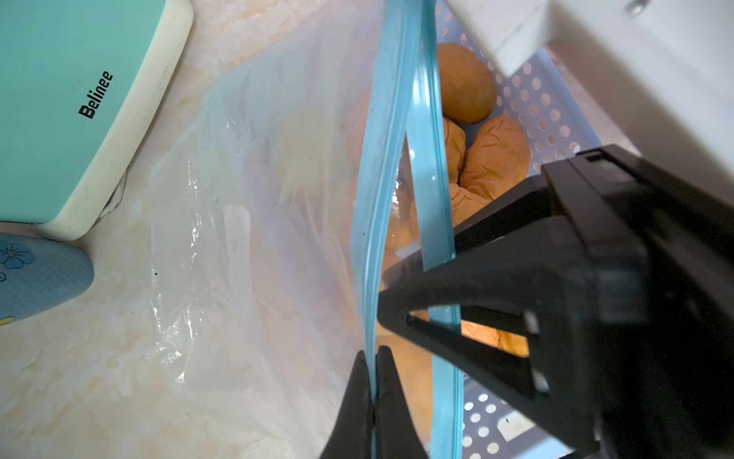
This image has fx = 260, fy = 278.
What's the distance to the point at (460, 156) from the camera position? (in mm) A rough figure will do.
Approximately 235 millimetres

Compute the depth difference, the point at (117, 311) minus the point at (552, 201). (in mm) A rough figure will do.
Approximately 172 millimetres

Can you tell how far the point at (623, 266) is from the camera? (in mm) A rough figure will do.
Approximately 56 millimetres

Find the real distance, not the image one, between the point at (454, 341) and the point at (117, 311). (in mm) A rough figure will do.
Approximately 343 millimetres

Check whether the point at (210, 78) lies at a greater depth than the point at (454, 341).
Yep

